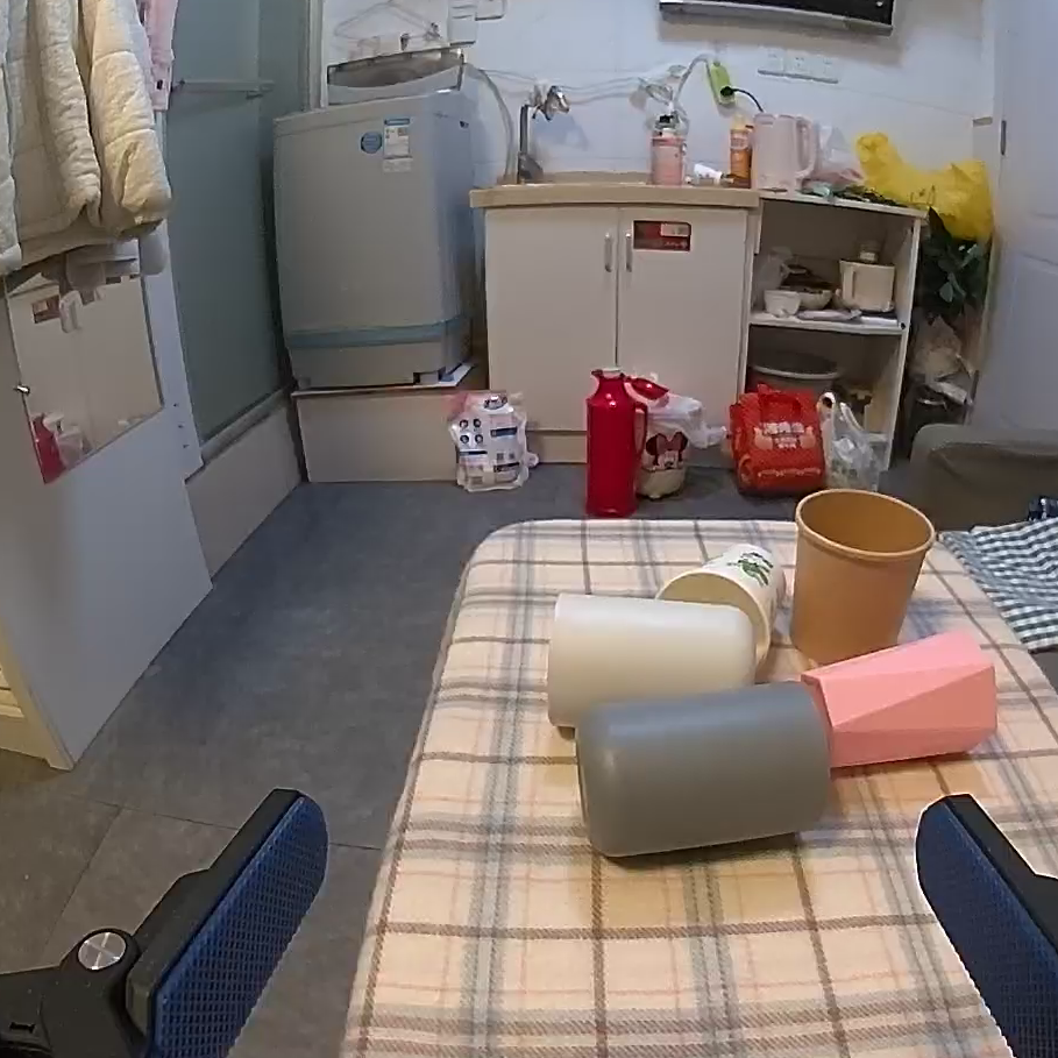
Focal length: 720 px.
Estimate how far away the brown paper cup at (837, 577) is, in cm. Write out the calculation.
True size ≈ 7.4 cm
Endpoints: (793, 576), (916, 581)
Size in the image = √((916 − 793)² + (581 − 576)²) = 123 px
Depth = focal length × true size ÷ size in the image = 720 × 7.4 ÷ 123 = 43.3 cm
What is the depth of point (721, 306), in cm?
179.3
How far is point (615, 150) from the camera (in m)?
1.900
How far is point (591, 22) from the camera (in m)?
1.676
